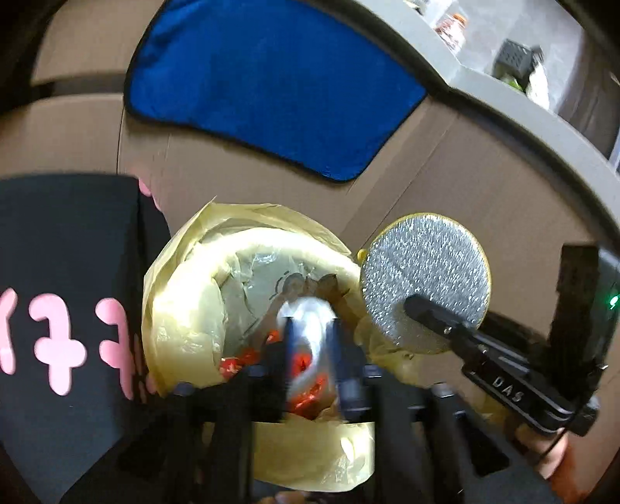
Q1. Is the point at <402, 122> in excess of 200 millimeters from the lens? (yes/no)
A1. yes

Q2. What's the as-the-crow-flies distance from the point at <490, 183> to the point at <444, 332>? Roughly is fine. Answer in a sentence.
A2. A string stretched from the point at <490, 183> to the point at <444, 332> would measure 244 millimeters.

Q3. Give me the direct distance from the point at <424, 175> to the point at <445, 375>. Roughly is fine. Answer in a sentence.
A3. The 3D distance between the point at <424, 175> and the point at <445, 375> comes to 316 millimeters.

